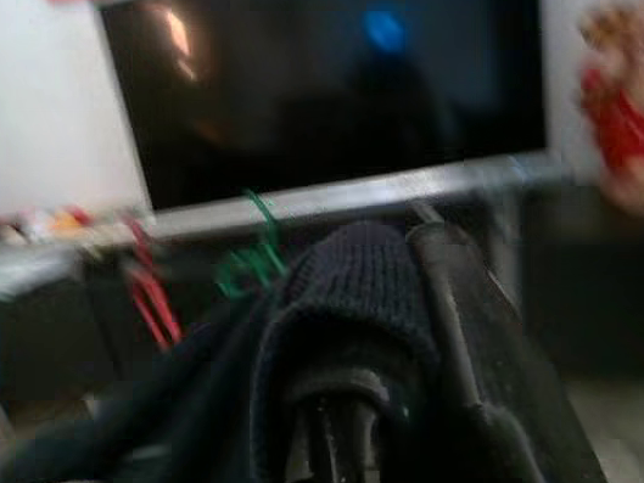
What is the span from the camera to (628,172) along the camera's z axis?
3.303ft

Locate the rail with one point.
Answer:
(365,196)

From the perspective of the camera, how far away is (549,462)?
0.062 meters

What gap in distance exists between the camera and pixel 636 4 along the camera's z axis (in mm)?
950

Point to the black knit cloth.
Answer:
(352,286)

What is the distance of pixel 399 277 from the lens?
0.225 ft

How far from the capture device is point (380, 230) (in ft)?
0.276

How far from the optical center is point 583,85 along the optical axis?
3.475ft
